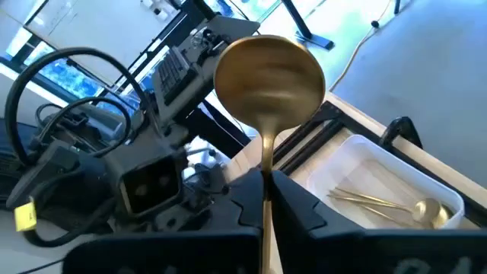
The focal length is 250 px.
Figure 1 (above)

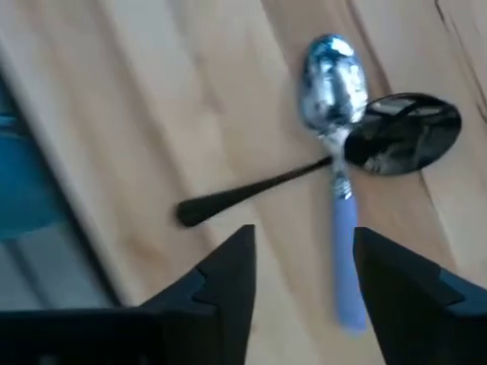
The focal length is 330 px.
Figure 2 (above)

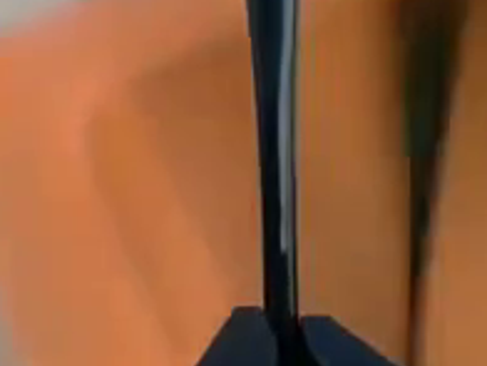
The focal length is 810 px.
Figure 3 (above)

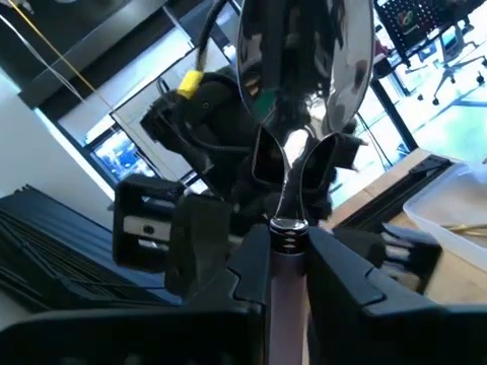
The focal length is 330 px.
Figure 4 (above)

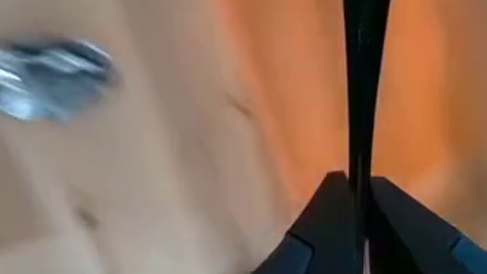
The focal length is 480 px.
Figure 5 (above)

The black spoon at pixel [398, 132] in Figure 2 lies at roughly 5.9 inches from the camera.
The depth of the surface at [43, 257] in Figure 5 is 9.6 inches.
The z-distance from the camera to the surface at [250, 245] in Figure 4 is 3.4 inches.
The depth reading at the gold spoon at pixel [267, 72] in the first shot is 3.6 inches.
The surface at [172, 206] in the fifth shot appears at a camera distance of 9.9 inches.
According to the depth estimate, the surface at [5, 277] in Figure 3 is 8.4 inches from the camera.
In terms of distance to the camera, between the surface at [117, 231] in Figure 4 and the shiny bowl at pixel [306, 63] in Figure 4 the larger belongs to the surface at [117, 231] in Figure 4.
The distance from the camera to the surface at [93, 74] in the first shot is 109.7 inches.
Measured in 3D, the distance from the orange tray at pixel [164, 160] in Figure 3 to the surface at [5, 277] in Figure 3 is 2.1 inches.
